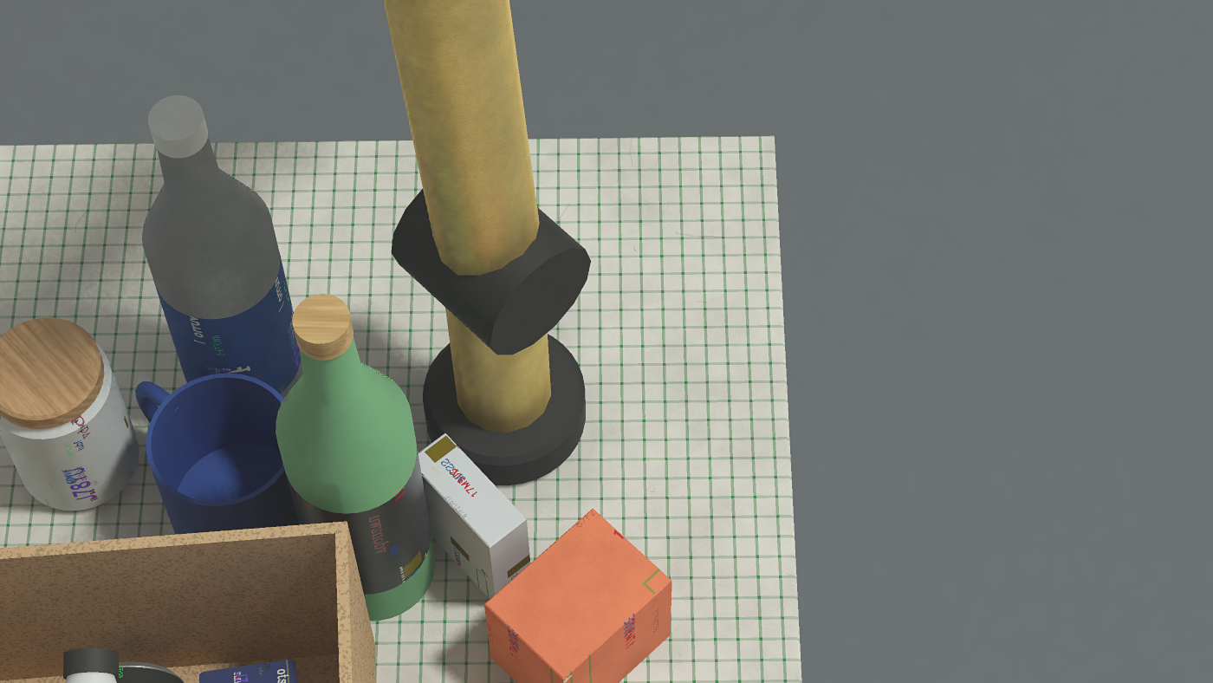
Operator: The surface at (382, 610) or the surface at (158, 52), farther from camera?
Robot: The surface at (158, 52)
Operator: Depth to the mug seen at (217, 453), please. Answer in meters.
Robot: 1.6 meters
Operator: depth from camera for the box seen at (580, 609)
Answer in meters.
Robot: 1.4 meters
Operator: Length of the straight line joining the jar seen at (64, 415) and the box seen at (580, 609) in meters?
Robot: 0.3 meters
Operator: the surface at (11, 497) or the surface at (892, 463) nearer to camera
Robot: The surface at (11, 497)
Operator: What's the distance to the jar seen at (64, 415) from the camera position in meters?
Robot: 1.5 meters
